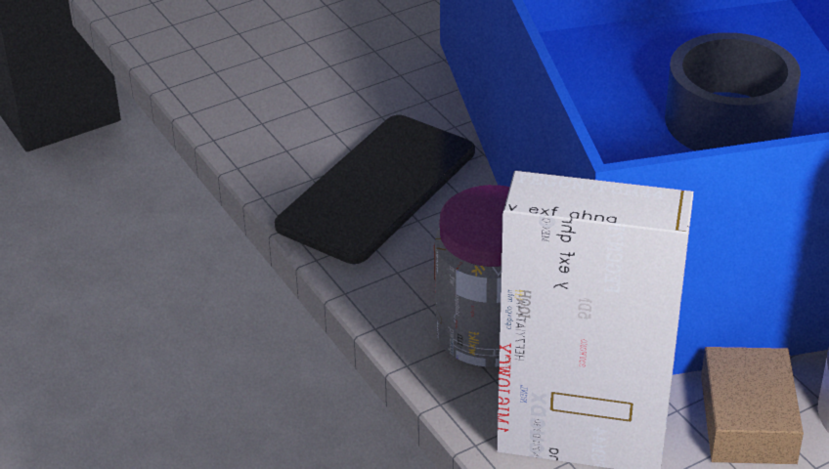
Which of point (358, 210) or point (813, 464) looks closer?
point (813, 464)

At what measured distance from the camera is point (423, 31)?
136.3 centimetres

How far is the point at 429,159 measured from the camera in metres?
1.217

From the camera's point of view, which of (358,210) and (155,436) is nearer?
(358,210)

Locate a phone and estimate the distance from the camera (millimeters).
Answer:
(374, 189), 1192 millimeters

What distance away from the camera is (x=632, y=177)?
94.6 cm

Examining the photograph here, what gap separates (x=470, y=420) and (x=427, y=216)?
0.199 metres

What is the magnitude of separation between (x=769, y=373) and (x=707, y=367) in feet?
0.122

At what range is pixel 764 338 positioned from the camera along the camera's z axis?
3.454ft

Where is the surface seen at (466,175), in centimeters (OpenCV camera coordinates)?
(3.8, -4.3, 121.6)

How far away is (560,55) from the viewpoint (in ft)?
4.358

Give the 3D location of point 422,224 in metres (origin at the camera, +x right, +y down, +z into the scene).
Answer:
(0.006, -0.007, 1.174)

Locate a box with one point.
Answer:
(751, 405)

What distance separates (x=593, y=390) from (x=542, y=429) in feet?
0.155

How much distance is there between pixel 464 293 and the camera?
3.354 ft

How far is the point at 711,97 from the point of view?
119.8 cm

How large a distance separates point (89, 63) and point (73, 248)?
0.294 m

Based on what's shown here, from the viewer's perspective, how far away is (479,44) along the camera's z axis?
3.933 ft

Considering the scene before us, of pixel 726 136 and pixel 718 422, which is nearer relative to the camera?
pixel 718 422
